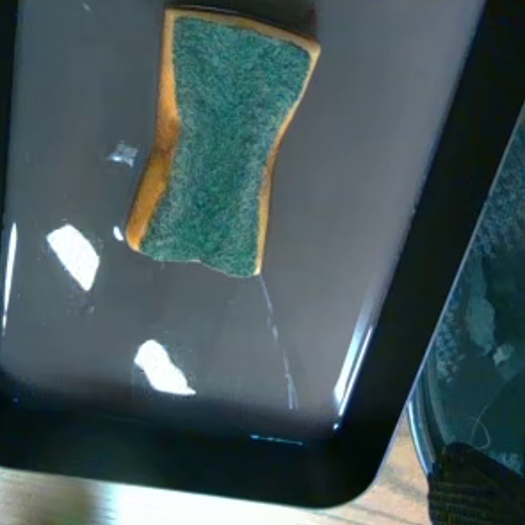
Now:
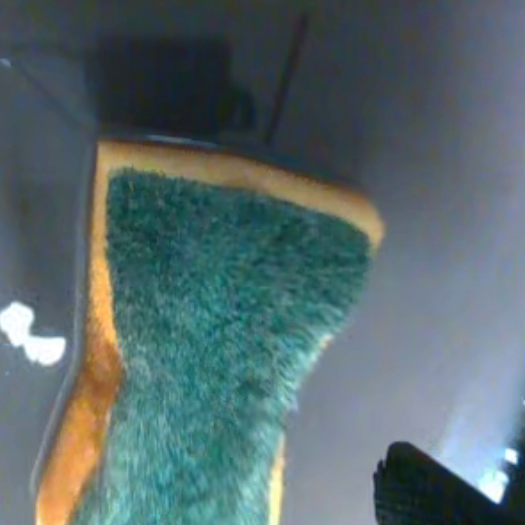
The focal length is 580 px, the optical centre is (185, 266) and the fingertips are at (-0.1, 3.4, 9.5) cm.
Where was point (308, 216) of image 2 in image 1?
[275, 41]
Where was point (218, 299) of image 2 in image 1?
[230, 93]
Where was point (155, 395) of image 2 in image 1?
[197, 143]
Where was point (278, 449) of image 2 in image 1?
[263, 176]
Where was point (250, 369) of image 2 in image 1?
[247, 130]
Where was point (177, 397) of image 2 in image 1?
[208, 149]
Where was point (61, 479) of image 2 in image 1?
[143, 204]
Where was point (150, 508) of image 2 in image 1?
[193, 215]
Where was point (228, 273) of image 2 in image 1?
[235, 77]
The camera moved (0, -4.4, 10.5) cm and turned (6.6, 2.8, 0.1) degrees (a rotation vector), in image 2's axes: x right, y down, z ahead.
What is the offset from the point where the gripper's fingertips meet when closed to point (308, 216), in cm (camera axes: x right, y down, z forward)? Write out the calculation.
In image 1: (275, 41)
Lens distortion: small
With the camera's turn undone = (275, 41) rotated by (-6.6, -2.8, -0.1) degrees = (243, 116)
Parallax in y = 116 - 216 = -100 px
Pixels from centre = 116 - 266 = -150 px
Depth = (focal length * move down - pixels from centre * move ahead) / parallax = (580 * (-4.4) - (-150) * 10.5) / (-100) = (-2552 - (-1575)) / (-100) = -977 / (-100) = 9.8 cm
Right of the camera = (x - centre x) * depth / focal length = (308 - 185) * 9.8 / 580 = 2.1 cm
Down from the camera = (y - centre y) * depth / focal length = (216 - 266) * 9.8 / 580 = -0.8 cm
From the fingertips = (right, down, depth) - fingertips = (2.1, -0.8, 9.8) - (-0.1, 3.4, 9.5) = (2.2, -4.2, 0.3) cm
Between the fingers? no
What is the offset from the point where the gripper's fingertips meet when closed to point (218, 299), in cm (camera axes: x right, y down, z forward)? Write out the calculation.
In image 1: (230, 93)
Lens distortion: small
With the camera's turn undone = (230, 93) rotated by (-6.6, -2.8, -0.1) degrees = (200, 164)
Parallax in y = 164 - 299 = -135 px
Pixels from centre = 164 - 266 = -102 px
Depth = (focal length * move down - pixels from centre * move ahead) / parallax = (580 * (-4.4) - (-102) * 10.5) / (-135) = (-2552 - (-1071)) / (-135) = -1481 / (-135) = 11.0 cm
Right of the camera = (x - centre x) * depth / focal length = (218 - 185) * 11.0 / 580 = 0.6 cm
Down from the camera = (y - centre y) * depth / focal length = (299 - 266) * 11.0 / 580 = 0.6 cm
From the fingertips = (right, down, depth) - fingertips = (0.6, 0.6, 11.0) - (-0.1, 3.4, 9.5) = (0.7, -2.8, 1.5) cm
Between the fingers? no
